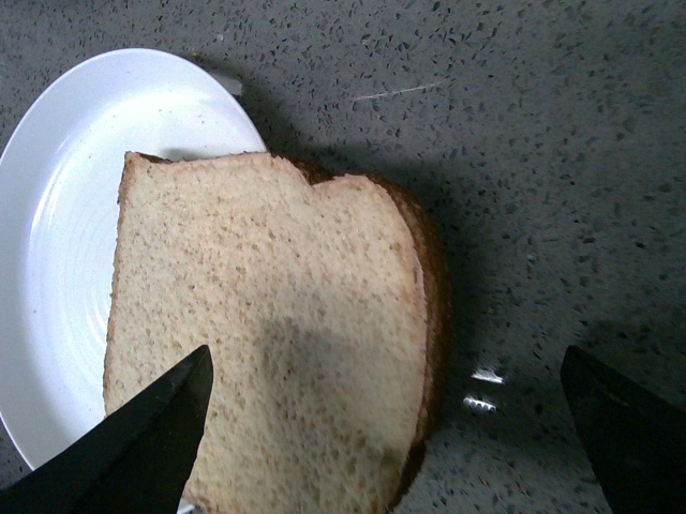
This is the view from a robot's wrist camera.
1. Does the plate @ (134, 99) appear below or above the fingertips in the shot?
The plate @ (134, 99) appears above the fingertips in the shot.
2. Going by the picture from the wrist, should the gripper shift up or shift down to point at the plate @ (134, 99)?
Looks like up.
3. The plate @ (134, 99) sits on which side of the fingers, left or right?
It's left for the plate @ (134, 99).
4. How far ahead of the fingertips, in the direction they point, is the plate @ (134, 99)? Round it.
I'd say 0.11 meters.
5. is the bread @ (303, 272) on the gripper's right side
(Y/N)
N
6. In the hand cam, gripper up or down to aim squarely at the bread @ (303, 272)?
Shift up.
